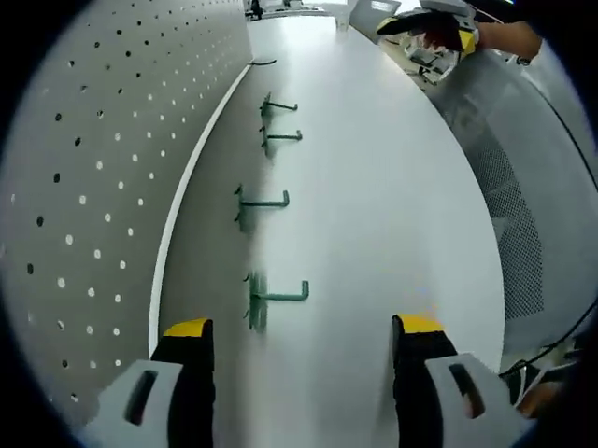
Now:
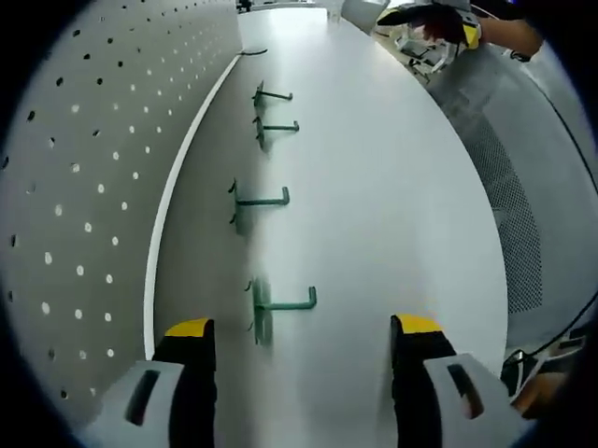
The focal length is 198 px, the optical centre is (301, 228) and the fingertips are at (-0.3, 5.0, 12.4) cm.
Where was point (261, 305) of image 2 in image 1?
[257, 294]
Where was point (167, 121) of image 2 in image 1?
[181, 128]
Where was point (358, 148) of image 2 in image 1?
[358, 155]
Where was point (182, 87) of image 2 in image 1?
[195, 96]
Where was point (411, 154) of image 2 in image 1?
[409, 161]
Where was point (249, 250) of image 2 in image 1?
[250, 247]
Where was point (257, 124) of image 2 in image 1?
[263, 133]
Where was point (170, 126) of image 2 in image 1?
[184, 133]
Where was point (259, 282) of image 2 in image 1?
[257, 275]
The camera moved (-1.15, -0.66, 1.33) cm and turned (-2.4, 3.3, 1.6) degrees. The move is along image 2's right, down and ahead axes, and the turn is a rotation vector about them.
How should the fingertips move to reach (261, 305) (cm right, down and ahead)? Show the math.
Same point in image 1: (257, 294)
Lens distortion: small
With the camera's turn undone = (257, 294) rotated by (2.4, -3.3, -1.6) degrees = (247, 287)
Parallax in y = 287 - 305 = -18 px
Pixels from centre = 287 - 228 = 59 px
Depth = (focal length * move down - pixels from centre * move ahead) / parallax = (198 * (-0.66) - 59 * 1.33) / (-18) = (-130.68 - 78.47) / (-18) = -209.15 / (-18) = 11.6 cm
Right of the camera: about -2.6 cm
Down from the camera: about 4.9 cm
From the fingertips = (right, down, depth) - fingertips = (-2.6, 4.9, 11.6) - (-0.3, 5.0, 12.4) = (-2.3, -0.1, -0.8) cm
Between the fingers? maybe
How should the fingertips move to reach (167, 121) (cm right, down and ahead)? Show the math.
Same point in image 1: (181, 128)
Lens distortion: too large to triangulate
Depth by eye: about 13.4 cm
Right of the camera: about -12.6 cm
Down from the camera: about -10.0 cm
From the fingertips = (right, down, depth) - fingertips = (-12.6, -10.0, 13.4) - (-0.3, 5.0, 12.4) = (-12.3, -15.0, 1.0) cm
Between the fingers? no
